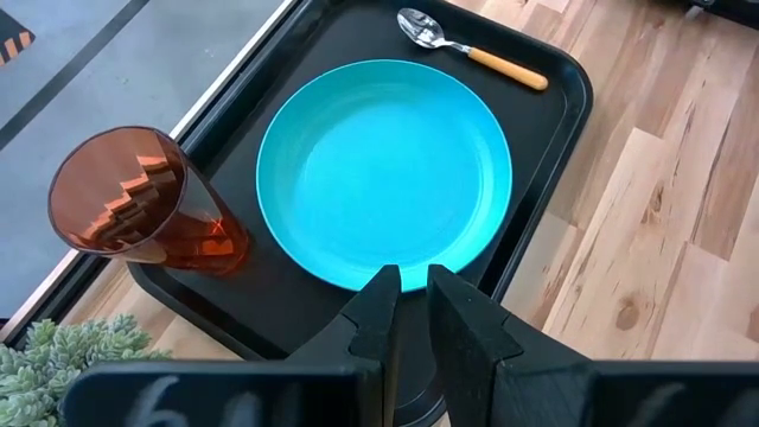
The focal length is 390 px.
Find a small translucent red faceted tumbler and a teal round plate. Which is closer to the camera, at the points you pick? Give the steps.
Small translucent red faceted tumbler: pixel (138, 211), depth ≈ 29.9 cm
Teal round plate: pixel (383, 172), depth ≈ 41.3 cm
Comparison: 29.9 < 41.3
Closer: small translucent red faceted tumbler
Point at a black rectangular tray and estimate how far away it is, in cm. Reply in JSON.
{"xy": [262, 310], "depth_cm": 37.0}
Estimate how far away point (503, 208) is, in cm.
36.9
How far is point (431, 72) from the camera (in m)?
0.419
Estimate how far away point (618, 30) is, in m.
0.479
